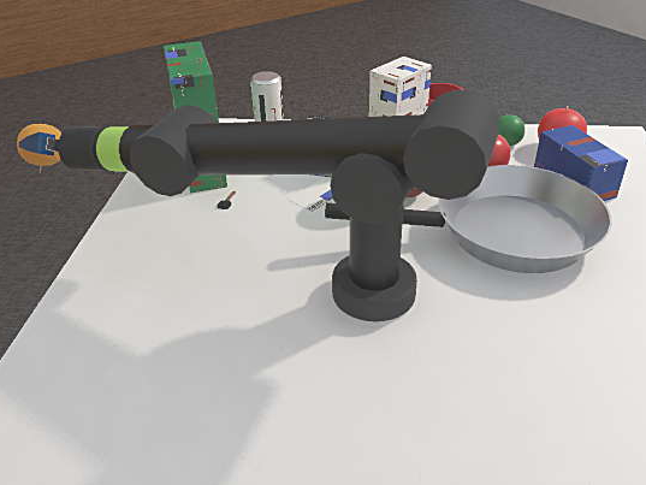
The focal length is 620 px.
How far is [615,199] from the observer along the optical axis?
991 millimetres

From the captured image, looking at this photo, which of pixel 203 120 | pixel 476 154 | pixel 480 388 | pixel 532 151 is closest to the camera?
pixel 476 154

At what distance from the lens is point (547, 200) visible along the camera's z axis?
0.98 metres

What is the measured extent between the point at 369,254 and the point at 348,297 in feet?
0.22

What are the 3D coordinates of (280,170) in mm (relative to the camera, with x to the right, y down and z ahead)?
(-49, -83, 715)

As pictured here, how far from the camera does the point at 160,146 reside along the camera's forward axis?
732 millimetres

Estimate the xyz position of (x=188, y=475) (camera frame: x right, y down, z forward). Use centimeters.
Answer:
(-13.4, 23.1, 61.8)

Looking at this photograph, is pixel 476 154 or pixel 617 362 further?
pixel 617 362

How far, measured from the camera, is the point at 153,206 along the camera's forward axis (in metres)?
1.00

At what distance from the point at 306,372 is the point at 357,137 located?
10.80 inches

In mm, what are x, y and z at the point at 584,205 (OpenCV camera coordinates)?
(391, -56, 934)

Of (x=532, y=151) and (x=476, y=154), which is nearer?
(x=476, y=154)

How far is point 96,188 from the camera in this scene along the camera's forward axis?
8.396ft

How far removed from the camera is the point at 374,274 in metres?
0.76

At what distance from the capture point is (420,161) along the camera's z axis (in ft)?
2.07

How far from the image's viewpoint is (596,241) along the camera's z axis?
0.86 m

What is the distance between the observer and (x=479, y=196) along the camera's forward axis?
992 millimetres

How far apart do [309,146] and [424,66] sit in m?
0.43

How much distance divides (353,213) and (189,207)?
39.1cm

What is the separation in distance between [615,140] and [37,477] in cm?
106.2

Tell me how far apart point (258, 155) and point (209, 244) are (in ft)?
0.82

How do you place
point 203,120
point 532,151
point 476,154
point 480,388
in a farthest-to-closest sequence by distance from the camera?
point 532,151 → point 203,120 → point 480,388 → point 476,154
